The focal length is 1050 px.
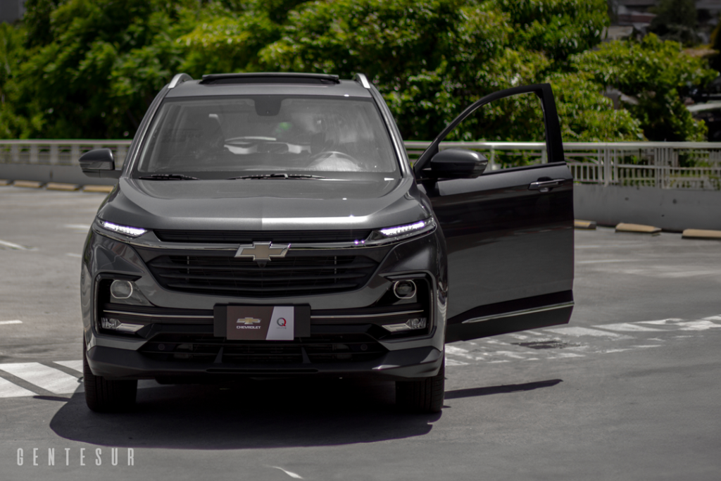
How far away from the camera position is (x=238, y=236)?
16.4 feet

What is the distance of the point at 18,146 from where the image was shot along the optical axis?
127ft

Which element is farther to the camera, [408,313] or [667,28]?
[667,28]

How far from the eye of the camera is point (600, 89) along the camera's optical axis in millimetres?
30344

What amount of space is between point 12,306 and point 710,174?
11.5 m

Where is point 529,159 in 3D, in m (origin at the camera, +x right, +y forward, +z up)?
(3.45, 21.45, 1.65)

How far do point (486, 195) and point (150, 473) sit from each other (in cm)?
268

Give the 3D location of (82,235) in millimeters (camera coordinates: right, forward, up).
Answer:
(-4489, 17016, 80)

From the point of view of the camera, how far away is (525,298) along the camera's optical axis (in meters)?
6.36

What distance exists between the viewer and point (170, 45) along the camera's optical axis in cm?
4378

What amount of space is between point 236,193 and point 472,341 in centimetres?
326

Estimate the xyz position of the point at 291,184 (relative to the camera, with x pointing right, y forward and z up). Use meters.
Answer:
(-0.37, 5.61, 0.30)

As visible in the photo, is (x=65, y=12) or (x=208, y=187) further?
(x=65, y=12)

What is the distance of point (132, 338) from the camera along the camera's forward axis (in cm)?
508

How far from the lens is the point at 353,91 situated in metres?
6.65

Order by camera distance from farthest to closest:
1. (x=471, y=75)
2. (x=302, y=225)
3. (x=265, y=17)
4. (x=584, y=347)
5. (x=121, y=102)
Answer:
(x=121, y=102)
(x=265, y=17)
(x=471, y=75)
(x=584, y=347)
(x=302, y=225)

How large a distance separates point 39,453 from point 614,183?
1502 centimetres

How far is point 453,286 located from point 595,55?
25.1 metres

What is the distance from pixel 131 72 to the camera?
4381cm

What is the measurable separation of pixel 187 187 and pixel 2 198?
23807mm

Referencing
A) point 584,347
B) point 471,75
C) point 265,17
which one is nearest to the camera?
point 584,347

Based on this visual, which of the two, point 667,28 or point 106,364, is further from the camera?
point 667,28

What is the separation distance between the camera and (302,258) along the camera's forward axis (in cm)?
502
